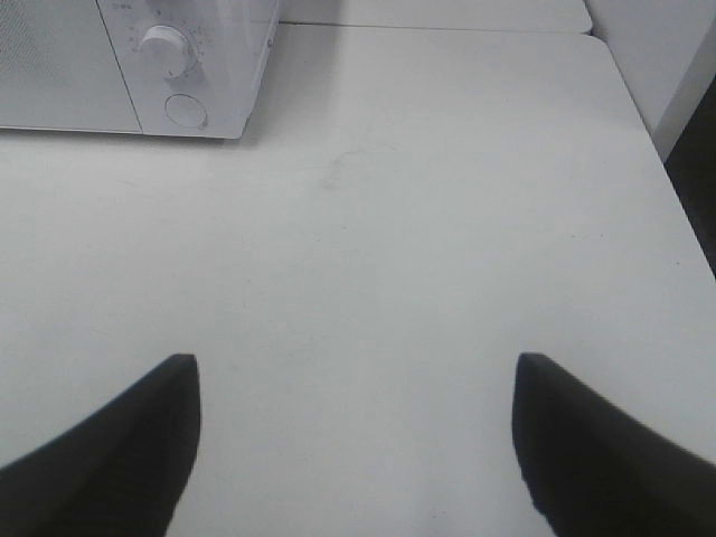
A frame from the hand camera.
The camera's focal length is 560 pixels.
### Measure how far the microwave at (165, 67) and the round button at (185, 111) are from each other. Report lengths in cm.
6

### What distance separates the round button at (185, 111) from the camera? Report lengths in cm.
50

### How wide should I open the fingers to get around the round button at (185, 111)? Report lengths in cm.
4

